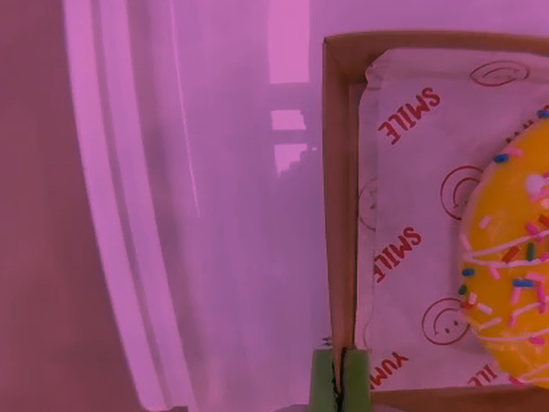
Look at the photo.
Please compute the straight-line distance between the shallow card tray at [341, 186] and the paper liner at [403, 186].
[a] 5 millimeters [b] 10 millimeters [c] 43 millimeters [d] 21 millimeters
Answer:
[d] 21 millimeters
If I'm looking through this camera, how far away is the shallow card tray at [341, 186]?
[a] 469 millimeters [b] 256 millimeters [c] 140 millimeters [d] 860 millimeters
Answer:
[c] 140 millimeters
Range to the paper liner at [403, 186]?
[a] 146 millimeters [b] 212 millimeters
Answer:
[a] 146 millimeters
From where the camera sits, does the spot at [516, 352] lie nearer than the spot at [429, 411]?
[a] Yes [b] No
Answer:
[a] Yes
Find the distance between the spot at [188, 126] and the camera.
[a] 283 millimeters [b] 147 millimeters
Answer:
[b] 147 millimeters
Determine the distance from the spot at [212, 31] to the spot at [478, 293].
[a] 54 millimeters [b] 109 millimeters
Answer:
[b] 109 millimeters
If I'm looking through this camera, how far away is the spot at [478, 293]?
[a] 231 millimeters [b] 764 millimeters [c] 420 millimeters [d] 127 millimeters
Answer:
[d] 127 millimeters
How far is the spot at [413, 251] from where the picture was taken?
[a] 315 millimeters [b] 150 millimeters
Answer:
[b] 150 millimeters
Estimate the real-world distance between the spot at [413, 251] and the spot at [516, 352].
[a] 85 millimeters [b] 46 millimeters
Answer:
[b] 46 millimeters
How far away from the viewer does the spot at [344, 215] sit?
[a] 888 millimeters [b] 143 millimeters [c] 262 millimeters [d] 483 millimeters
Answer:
[b] 143 millimeters
